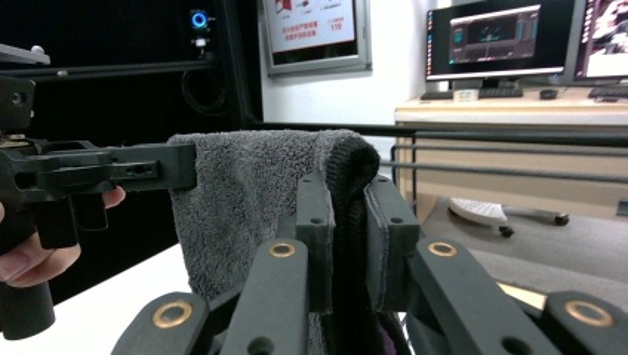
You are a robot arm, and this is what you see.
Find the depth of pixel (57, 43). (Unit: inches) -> roughly 45.1 in
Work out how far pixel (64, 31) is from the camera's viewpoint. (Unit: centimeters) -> roughly 115.6 cm
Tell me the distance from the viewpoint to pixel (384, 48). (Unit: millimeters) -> roughly 1424 mm
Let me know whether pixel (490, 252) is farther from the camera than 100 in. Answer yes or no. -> no
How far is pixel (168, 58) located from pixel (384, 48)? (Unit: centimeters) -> roughly 97.6 cm
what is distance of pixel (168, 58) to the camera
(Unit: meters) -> roughly 1.455 m
